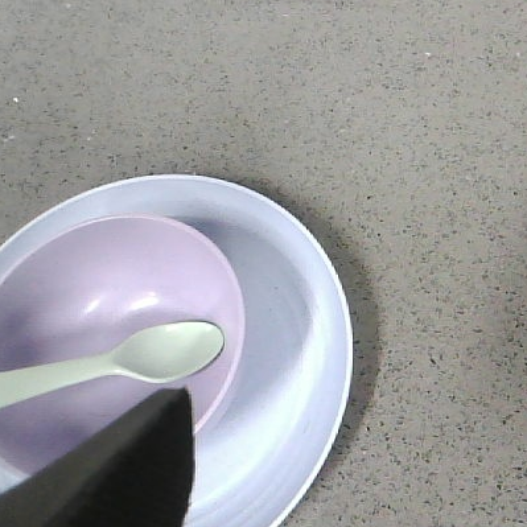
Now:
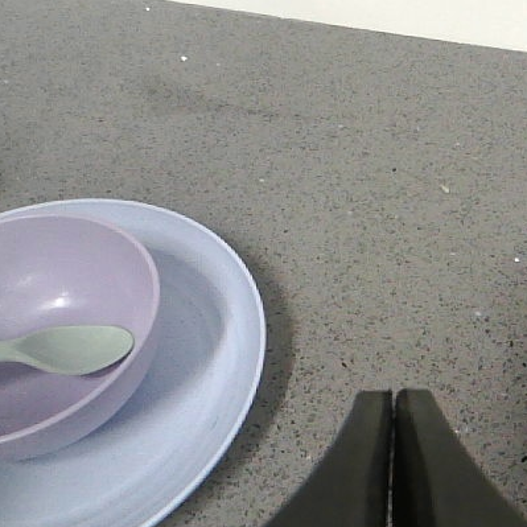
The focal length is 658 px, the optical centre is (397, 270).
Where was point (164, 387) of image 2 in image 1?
[256, 385]
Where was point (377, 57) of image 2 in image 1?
out of view
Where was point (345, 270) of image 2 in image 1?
[433, 246]
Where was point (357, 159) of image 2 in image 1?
[446, 100]
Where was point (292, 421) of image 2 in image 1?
[381, 423]
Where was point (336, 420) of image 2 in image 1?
[424, 424]
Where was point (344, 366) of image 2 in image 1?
[432, 363]
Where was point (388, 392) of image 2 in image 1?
on the gripper
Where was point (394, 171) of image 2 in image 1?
[488, 115]
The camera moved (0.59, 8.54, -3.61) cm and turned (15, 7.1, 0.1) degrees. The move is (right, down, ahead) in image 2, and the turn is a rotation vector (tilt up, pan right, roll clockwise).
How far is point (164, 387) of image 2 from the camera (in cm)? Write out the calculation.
In image 1: (256, 385)
Lens distortion: small
With the camera's turn undone = (256, 385) rotated by (-15, -7.1, -0.1) degrees = (151, 585)
Parallax in y = 585 - 387 = 198 px
Pixels from centre = 585 - 270 = 315 px
Depth = (focal length * move down - pixels from centre * move ahead) / parallax = (658 * 8.54 - 315 * (-3.61)) / 198 = (5619.32 - (-1137.15)) / 198 = 6756.47 / 198 = 34.1 cm
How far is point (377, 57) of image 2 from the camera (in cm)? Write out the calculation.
In image 1: out of view, so can't triangulate
Depth: about 57.0 cm
